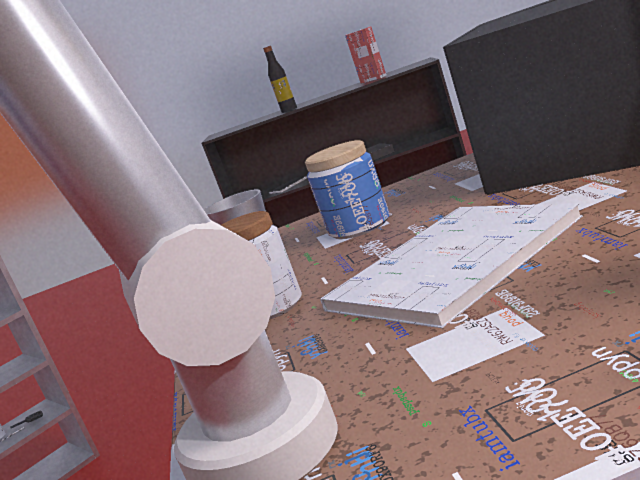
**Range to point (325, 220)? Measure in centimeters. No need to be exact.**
It's 93 centimetres away.

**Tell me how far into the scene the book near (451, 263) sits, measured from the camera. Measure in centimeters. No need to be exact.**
Depth: 68 centimetres.

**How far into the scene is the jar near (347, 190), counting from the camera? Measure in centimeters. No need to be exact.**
The camera is 89 centimetres from the jar near (347, 190).

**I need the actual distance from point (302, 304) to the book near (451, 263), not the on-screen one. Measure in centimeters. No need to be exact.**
Around 17 centimetres.

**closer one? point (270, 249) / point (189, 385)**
Point (189, 385) sits closer.

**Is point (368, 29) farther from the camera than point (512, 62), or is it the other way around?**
Point (368, 29).

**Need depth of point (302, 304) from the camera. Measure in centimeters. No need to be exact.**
It's about 75 centimetres away.

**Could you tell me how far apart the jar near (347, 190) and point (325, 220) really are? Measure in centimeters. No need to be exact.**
Straight line: 6 centimetres.

